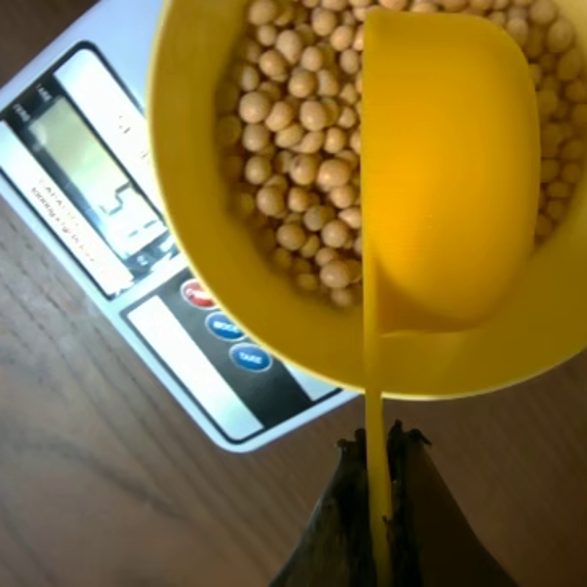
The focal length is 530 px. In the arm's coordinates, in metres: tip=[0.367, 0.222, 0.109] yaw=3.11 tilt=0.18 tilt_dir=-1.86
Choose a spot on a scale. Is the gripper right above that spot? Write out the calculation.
Scale: pixel (57, 141)
Where the gripper would land: (358, 377)
Offset right in the image ≈ -0.097 m
Offset up in the image ≈ 0.061 m
Image right, in the arm's axes = (cos(yaw), sin(yaw)) = (cos(3.11), sin(3.11)) = (-1.000, 0.032)
Image up, in the arm's axes = (-sin(yaw), cos(yaw)) = (-0.032, -1.000)
Move = offset right × image right + offset up × image up = -0.097 × (-1.000, 0.032) + 0.061 × (-0.032, -1.000) = (0.095, -0.064) m
Goal = tip + move = (0.367, 0.222) + (0.095, -0.064) = (0.462, 0.158) m
Distance to move = √(0.095² + (-0.064)²) = 0.115 m
Lined up (within 0.02 m)? 0.115 ≥ 0.02, so no
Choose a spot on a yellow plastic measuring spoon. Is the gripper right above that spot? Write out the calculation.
Yellow plastic measuring spoon: pixel (449, 113)
Where the gripper would land: (358, 377)
Offset right in the image ≈ 0.017 m
Offset up in the image ≈ 0.066 m
Image right, in the arm's axes = (cos(yaw), sin(yaw)) = (cos(3.11), sin(3.11)) = (-1.000, 0.032)
Image up, in the arm's axes = (-sin(yaw), cos(yaw)) = (-0.032, -1.000)
Move = offset right × image right + offset up × image up = 0.017 × (-1.000, 0.032) + 0.066 × (-0.032, -1.000) = (-0.019, -0.065) m
Goal = tip + move = (0.367, 0.222) + (-0.019, -0.065) = (0.348, 0.157) m
Distance to move = √((-0.019)² + (-0.065)²) = 0.068 m
Lined up (within 0.02 m)? 0.068 ≥ 0.02, so no
